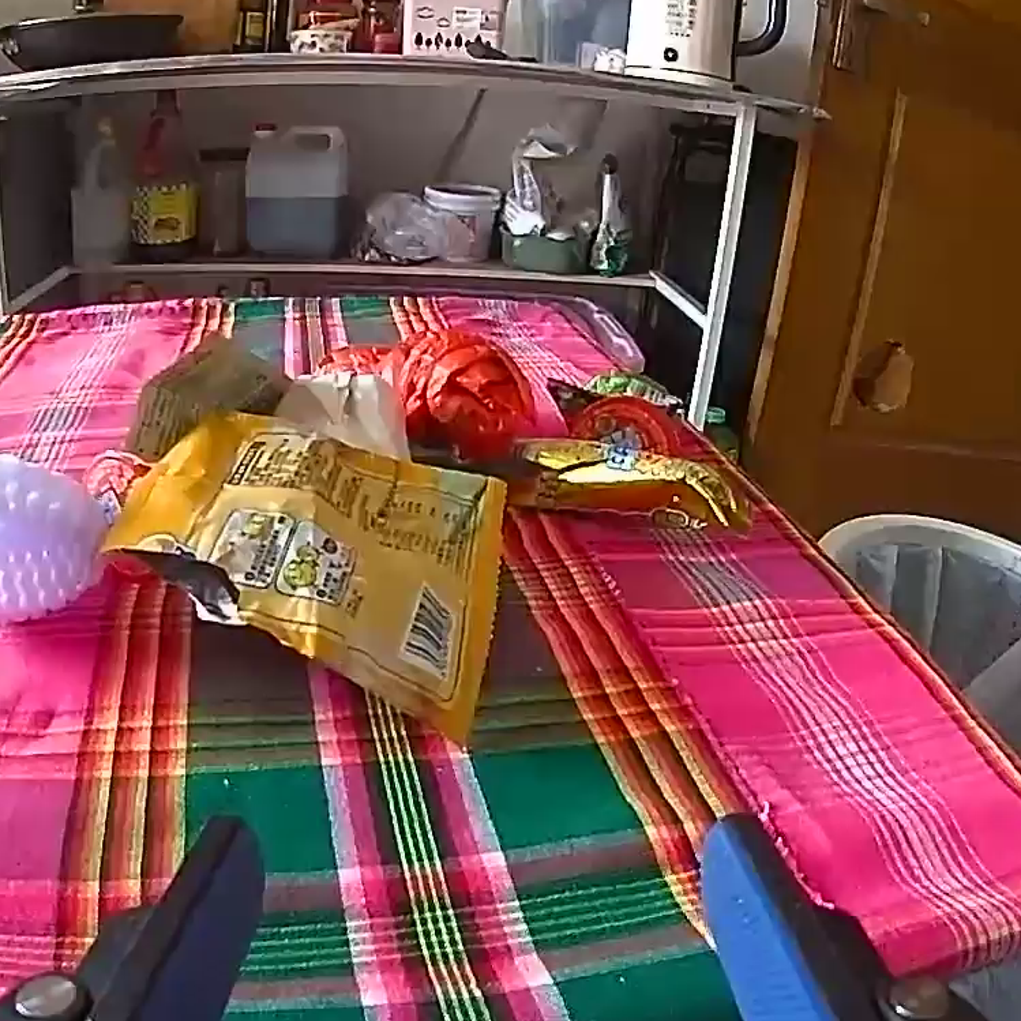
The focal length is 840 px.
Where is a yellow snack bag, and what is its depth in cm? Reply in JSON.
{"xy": [366, 562], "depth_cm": 23.7}
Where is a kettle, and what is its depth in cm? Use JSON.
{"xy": [683, 21], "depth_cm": 84.3}
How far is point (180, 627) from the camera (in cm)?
26.1
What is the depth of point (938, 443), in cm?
132.1
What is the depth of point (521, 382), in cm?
32.7
